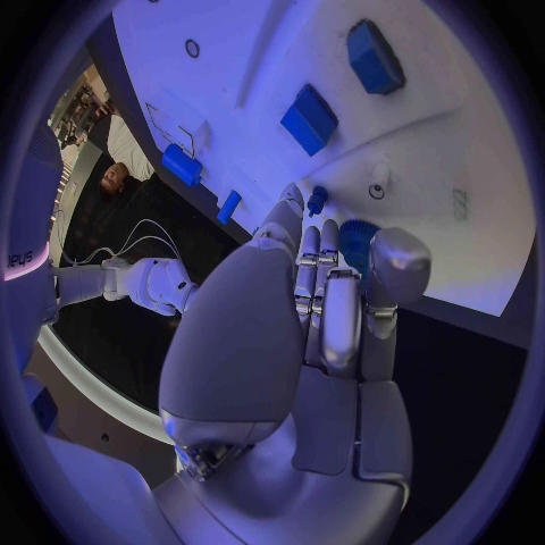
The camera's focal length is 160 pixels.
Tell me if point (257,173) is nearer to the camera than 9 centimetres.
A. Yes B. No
B. No
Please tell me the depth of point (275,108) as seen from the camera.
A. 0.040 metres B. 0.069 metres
B. 0.069 metres
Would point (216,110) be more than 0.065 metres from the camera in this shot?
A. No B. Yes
B. Yes
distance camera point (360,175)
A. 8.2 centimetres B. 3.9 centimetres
A. 8.2 centimetres
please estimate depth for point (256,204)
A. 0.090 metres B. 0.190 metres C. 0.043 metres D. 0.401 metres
B. 0.190 metres
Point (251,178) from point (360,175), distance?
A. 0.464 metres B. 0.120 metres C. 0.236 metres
B. 0.120 metres
